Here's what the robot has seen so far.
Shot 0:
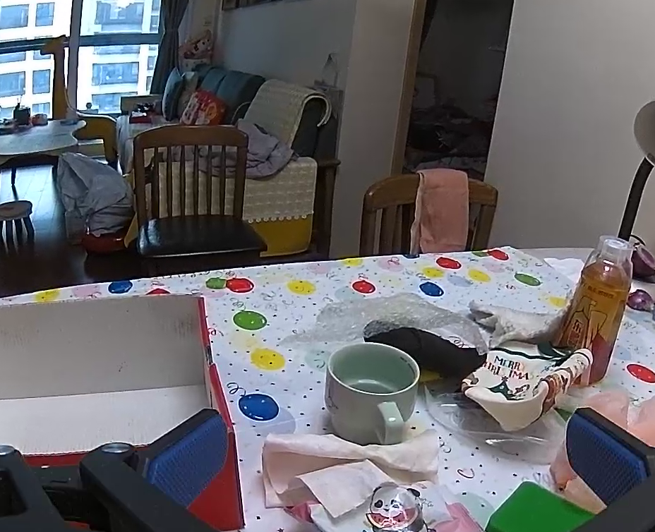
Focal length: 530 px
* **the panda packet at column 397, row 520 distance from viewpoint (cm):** 37
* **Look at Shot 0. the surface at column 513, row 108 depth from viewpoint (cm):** 139
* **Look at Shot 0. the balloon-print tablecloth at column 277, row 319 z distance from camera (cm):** 70
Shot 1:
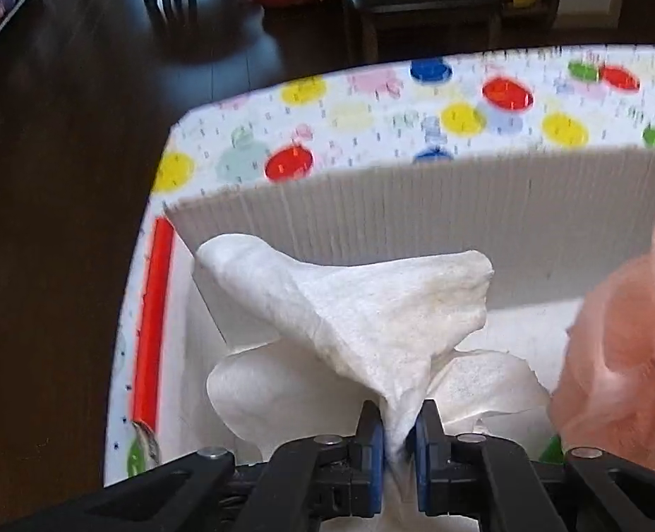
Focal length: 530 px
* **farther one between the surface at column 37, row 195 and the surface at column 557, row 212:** surface at column 37, row 195
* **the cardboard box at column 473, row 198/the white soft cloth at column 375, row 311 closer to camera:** white soft cloth
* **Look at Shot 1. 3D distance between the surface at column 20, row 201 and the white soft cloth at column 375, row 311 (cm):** 185
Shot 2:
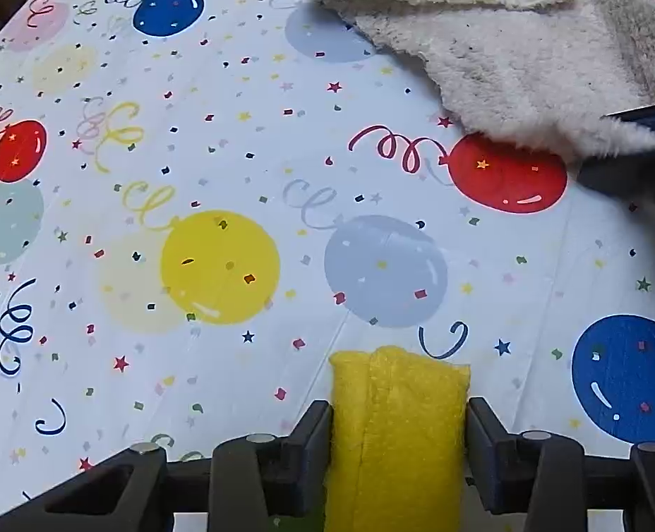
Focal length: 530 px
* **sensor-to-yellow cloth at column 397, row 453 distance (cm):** 14
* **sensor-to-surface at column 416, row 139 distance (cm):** 20
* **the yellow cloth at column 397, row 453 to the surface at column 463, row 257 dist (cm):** 8
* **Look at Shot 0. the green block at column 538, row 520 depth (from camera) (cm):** 37
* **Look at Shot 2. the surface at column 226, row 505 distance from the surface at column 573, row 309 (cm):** 14
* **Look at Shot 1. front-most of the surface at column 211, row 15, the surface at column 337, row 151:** surface at column 337, row 151
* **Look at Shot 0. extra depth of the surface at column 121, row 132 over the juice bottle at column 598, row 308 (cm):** 340
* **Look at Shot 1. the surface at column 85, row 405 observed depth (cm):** 110
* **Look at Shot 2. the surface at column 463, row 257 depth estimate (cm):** 18
